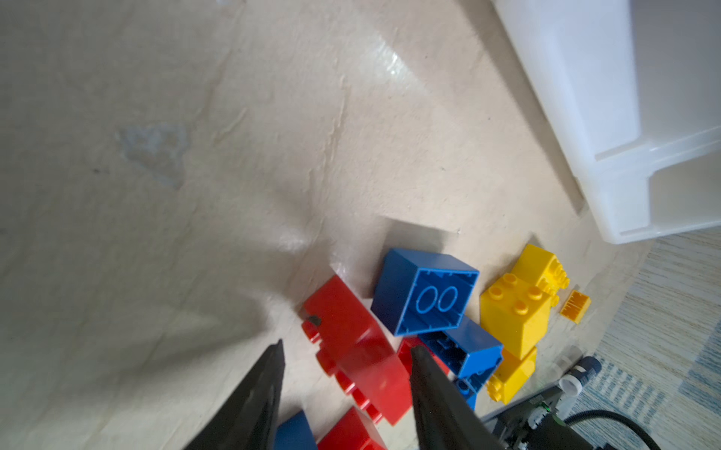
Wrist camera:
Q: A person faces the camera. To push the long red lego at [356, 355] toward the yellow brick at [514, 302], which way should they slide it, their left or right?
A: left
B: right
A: A
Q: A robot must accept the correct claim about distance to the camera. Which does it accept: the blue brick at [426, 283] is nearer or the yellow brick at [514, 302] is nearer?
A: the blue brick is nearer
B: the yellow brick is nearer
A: A
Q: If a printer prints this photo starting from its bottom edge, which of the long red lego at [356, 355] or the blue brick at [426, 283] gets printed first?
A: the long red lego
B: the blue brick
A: A
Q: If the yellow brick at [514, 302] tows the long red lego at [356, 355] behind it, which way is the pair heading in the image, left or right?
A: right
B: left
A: A
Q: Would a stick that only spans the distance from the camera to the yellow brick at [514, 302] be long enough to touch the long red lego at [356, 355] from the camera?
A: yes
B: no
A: A
